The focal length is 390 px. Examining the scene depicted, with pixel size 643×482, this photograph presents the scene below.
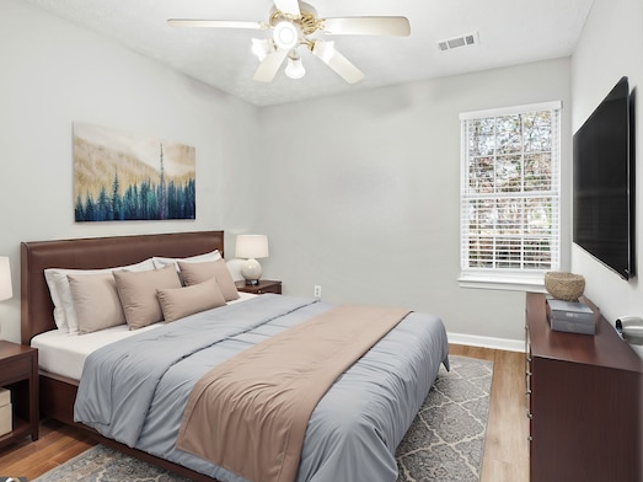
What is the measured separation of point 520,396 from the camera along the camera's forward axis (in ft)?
9.24

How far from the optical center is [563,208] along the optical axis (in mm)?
3515

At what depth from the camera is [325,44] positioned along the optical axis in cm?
251

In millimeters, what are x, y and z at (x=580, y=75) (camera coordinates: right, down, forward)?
(2060, -1311, 3000)

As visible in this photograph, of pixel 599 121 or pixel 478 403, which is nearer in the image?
pixel 599 121

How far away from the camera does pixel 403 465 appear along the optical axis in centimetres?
207

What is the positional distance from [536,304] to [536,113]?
6.52 ft

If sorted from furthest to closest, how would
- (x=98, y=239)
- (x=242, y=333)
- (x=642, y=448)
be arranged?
(x=98, y=239) → (x=242, y=333) → (x=642, y=448)

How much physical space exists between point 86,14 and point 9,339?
2331mm

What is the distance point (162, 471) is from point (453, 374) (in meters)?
2.23

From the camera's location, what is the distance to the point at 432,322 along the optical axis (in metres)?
2.87

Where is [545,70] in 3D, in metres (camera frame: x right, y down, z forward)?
(2.08, -1.58, 3.54)

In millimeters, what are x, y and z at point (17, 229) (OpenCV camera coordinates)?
(-2050, -79, 2768)

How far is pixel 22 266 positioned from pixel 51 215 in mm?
418

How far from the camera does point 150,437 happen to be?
1.98m

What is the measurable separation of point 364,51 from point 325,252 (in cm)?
228

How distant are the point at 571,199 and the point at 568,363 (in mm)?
2415

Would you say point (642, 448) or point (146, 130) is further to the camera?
point (146, 130)

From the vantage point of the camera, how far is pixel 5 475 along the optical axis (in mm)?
2136

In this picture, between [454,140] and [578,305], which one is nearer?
[578,305]

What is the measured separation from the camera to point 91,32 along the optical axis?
3.16 metres

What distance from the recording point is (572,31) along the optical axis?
299 cm

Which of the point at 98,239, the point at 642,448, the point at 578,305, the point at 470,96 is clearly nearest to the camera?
the point at 642,448
